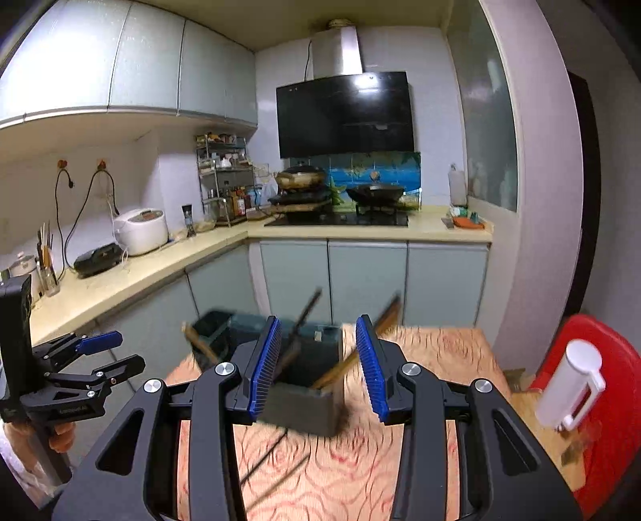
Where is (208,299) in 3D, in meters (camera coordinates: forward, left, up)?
(1.014, 0.486, -0.163)

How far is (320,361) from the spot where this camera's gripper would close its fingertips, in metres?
0.18

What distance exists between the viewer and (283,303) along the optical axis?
4.423 ft

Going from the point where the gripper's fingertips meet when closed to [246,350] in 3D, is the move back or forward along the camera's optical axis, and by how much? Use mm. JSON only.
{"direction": "back", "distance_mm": 35}

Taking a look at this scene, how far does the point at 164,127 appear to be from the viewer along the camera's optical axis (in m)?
1.02

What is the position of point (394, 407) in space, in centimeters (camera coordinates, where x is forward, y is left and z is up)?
(6.5, -2.4, -4.5)

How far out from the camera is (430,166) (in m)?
1.35

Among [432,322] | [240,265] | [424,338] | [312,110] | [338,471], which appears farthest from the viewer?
[312,110]

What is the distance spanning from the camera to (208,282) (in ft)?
3.33

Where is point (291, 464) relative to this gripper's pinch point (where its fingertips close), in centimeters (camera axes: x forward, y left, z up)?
(12.3, 3.8, -23.8)

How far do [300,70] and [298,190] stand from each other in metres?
0.94

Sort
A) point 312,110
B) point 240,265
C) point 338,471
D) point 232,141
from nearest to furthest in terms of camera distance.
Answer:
point 338,471, point 240,265, point 312,110, point 232,141

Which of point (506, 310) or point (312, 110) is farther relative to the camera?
point (312, 110)

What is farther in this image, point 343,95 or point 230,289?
point 343,95

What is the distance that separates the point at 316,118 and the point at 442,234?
1.02m

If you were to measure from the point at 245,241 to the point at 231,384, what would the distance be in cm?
126.1

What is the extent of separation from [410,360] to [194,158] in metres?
1.53

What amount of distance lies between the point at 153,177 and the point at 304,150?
933 millimetres

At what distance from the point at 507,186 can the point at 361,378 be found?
856mm

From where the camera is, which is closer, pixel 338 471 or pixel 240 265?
pixel 338 471

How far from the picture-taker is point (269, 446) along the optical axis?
0.28m

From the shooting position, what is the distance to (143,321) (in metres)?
0.68

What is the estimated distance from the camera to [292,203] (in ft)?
4.23

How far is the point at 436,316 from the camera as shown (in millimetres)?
1086

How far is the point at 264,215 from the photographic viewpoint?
1.53 m

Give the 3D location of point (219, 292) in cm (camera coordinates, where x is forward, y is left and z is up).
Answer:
(108.1, 46.1, -13.7)

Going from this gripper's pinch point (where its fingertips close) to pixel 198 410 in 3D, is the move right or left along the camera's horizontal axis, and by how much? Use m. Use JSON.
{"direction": "left", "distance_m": 0.037}
